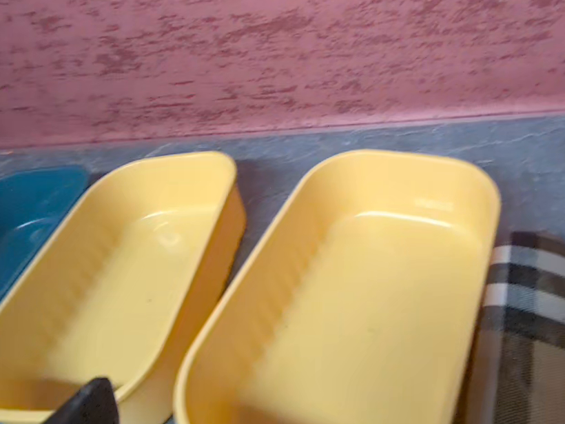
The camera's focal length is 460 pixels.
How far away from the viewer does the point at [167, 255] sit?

About 19.1 inches.

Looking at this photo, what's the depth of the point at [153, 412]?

About 13.5 inches.

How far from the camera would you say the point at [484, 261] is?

About 11.2 inches.

